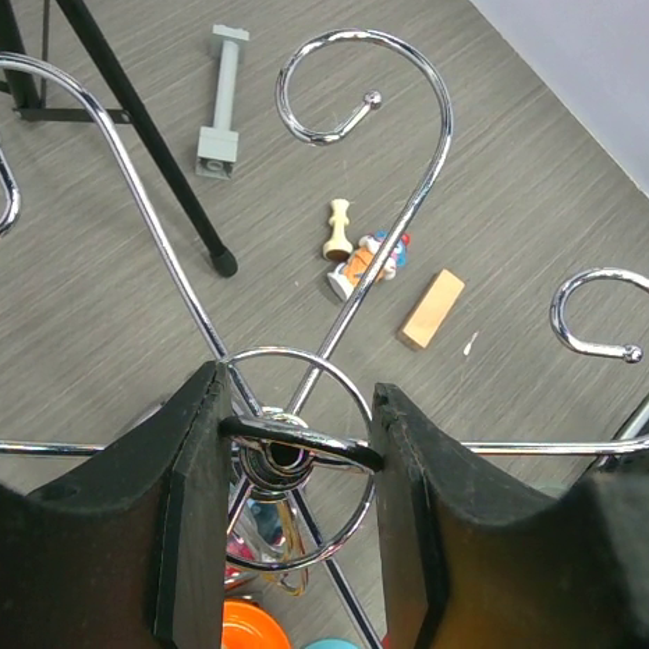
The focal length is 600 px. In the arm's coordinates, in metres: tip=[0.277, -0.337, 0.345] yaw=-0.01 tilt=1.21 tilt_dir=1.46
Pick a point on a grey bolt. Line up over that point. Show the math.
Grey bolt: pixel (220, 106)
Spot straight below the gripper: (207, 478)
Gap right in the picture: about -0.009 m, after correcting for the viewing angle (in raw pixels, the point is right of the landing spot)
Gap up in the picture: about 0.307 m
Picture right, in the arm's axes = (cos(yaw), sin(yaw)) = (cos(-0.01), sin(-0.01)) = (1.000, -0.010)
Picture up, in the arm's axes = (-sin(yaw), cos(yaw)) = (0.010, 1.000)
Move = gap right * picture right + gap up * picture up = -0.009 * (1.000, -0.010) + 0.307 * (0.010, 1.000) = (-0.006, 0.307) m
Goal = tip + move = (0.277, -0.337) + (-0.006, 0.307) = (0.271, -0.030) m
Length of the move = sqrt((-0.006)^2 + 0.307^2) = 0.307 m
Already lined up (within 0.02 m)? 0.307 >= 0.02, so no
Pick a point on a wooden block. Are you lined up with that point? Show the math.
Wooden block: pixel (429, 307)
Spot straight below the gripper: (207, 478)
Gap right in the picture: about 0.182 m
Gap up in the picture: about 0.146 m
Picture right, in the arm's axes = (cos(yaw), sin(yaw)) = (cos(-0.01), sin(-0.01)) = (1.000, -0.010)
Picture up, in the arm's axes = (-sin(yaw), cos(yaw)) = (0.010, 1.000)
Move = gap right * picture right + gap up * picture up = 0.182 * (1.000, -0.010) + 0.146 * (0.010, 1.000) = (0.183, 0.144) m
Goal = tip + move = (0.277, -0.337) + (0.183, 0.144) = (0.460, -0.193) m
Length of the move = sqrt(0.183^2 + 0.144^2) = 0.233 m
Lined up (within 0.02 m)? 0.233 >= 0.02, so no
